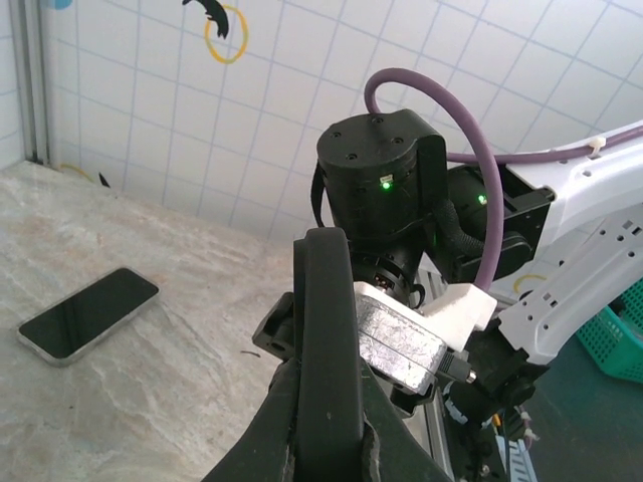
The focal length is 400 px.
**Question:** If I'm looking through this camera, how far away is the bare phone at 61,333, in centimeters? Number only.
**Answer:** 42.9

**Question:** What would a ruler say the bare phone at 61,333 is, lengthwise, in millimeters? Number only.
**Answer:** 147

